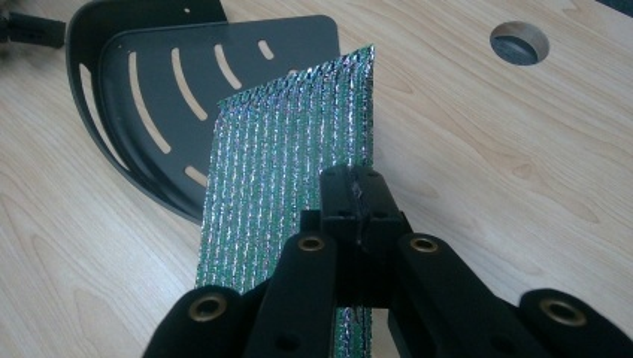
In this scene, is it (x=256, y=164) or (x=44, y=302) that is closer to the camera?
(x=256, y=164)

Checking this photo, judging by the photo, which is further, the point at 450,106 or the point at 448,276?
the point at 450,106

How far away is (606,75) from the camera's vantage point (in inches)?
10.58

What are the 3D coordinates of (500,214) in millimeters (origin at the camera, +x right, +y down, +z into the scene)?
(133, 26, 233)

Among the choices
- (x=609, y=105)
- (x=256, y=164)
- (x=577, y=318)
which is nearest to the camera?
(x=577, y=318)

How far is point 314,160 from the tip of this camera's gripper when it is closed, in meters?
0.039

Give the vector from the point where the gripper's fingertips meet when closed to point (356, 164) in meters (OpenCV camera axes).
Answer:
(0.007, -0.012, 0.013)

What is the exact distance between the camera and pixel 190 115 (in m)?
0.273

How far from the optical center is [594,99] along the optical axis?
262 mm

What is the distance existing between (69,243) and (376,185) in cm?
25.3

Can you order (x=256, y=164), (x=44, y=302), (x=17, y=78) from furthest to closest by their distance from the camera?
1. (x=17, y=78)
2. (x=44, y=302)
3. (x=256, y=164)

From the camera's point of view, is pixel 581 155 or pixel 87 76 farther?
pixel 87 76

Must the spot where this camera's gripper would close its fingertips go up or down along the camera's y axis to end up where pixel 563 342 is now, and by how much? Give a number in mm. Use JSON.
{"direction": "down", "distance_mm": 19}

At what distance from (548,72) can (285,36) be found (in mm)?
230

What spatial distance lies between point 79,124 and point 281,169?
0.223 m

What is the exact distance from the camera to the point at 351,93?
0.139 m

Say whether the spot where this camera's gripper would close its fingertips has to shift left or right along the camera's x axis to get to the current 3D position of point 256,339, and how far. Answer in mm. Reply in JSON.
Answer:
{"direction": "left", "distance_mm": 18}

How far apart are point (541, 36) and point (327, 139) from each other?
0.272 metres

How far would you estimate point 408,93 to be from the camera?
272mm

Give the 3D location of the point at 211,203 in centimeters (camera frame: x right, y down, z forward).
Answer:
(-5.8, 1.4, 18.0)

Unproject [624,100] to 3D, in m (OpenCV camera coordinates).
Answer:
(0.249, -0.063, 0.260)

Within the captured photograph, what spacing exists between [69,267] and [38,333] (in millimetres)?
44

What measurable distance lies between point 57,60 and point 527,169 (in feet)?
1.379

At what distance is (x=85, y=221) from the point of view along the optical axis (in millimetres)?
246

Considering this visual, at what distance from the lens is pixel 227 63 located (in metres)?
0.290

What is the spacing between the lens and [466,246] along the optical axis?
0.226m

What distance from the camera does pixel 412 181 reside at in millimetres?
245
